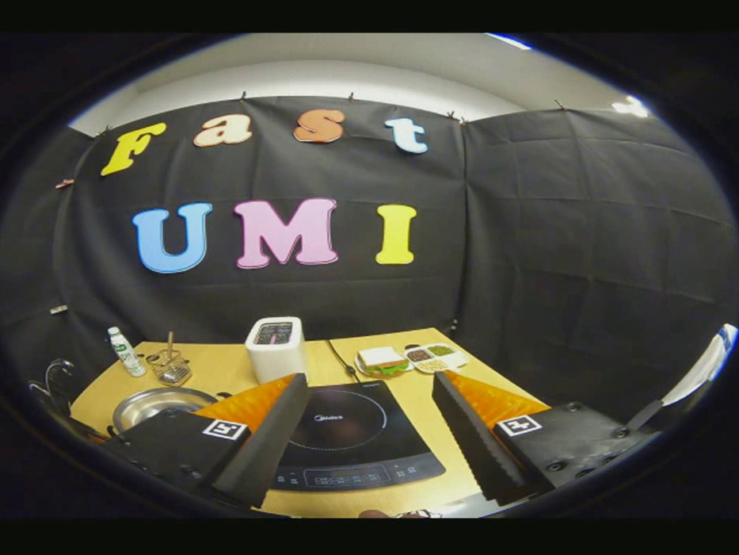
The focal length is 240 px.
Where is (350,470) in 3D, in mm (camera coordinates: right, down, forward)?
(-26, 302, 220)

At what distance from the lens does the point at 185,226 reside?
70.0 cm

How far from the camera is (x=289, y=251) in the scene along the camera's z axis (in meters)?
0.863

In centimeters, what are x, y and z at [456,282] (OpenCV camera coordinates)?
(42.9, 2.3, 113.2)

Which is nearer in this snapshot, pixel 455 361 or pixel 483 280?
pixel 455 361

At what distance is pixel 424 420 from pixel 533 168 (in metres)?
1.131

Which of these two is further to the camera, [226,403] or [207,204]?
[207,204]

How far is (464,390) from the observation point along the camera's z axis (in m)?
0.107

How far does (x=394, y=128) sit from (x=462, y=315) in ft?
3.622

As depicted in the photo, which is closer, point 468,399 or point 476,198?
point 468,399

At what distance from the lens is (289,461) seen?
0.746 feet

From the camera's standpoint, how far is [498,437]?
5.8cm

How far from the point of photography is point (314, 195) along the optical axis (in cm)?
85.2

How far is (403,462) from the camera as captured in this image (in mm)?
236

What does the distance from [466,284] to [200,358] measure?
1.212m

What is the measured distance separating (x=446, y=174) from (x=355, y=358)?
1006mm

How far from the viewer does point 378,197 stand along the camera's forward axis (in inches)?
36.68

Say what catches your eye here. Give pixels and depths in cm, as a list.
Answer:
- cooktop (350, 446): 27.5 cm
